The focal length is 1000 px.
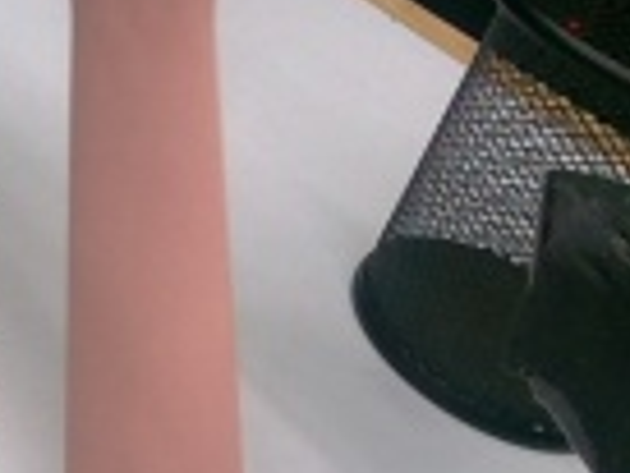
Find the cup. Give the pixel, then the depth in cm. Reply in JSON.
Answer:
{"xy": [489, 190], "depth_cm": 24.9}

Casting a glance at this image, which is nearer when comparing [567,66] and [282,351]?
[567,66]

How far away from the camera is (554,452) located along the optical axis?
272 millimetres

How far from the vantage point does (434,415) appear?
265 millimetres

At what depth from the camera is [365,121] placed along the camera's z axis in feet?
1.309

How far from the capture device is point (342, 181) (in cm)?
35.0

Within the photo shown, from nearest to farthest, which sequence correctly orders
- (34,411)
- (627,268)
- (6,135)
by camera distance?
1. (627,268)
2. (34,411)
3. (6,135)

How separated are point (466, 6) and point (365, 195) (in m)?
1.392

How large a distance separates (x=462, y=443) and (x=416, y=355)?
2.5 cm

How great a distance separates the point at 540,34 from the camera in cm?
22.7

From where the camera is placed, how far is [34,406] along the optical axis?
0.211m

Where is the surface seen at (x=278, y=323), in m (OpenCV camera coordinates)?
(-0.011, 0.023, 0.270)

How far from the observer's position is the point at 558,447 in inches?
10.67

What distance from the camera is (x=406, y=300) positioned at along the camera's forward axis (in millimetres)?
271

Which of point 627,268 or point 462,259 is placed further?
point 462,259

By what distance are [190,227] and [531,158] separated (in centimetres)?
11.8

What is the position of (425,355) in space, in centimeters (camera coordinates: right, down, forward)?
(2.7, 3.1, 26.9)

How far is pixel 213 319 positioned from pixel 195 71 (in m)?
0.038
